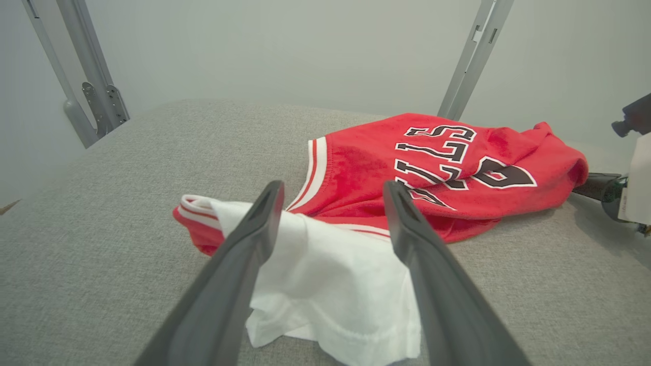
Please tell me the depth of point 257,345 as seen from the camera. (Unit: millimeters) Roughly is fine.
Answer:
146 mm.
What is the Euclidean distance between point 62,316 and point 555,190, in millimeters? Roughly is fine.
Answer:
398 mm.
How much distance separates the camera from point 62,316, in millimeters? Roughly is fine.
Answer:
145 mm.
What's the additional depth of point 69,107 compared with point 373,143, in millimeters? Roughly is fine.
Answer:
357 mm.
